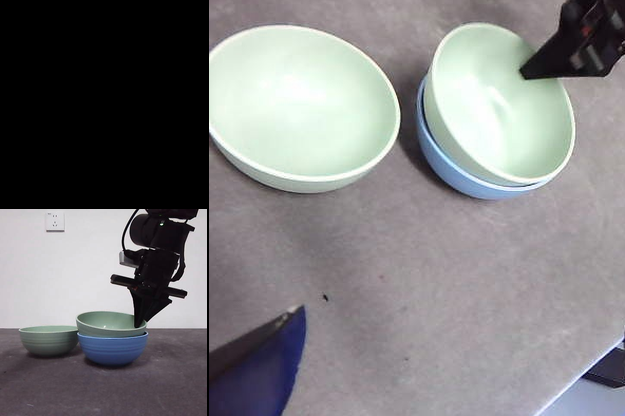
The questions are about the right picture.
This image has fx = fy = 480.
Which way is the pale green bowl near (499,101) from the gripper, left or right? Right, as far as I can tell.
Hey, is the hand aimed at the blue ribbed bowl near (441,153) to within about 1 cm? No.
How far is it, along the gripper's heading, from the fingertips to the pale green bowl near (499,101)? 35.8 cm.
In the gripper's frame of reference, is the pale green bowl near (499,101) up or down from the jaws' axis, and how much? 2.1 cm up in the wrist view.
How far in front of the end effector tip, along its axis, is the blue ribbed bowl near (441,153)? Looks like 25.8 cm.
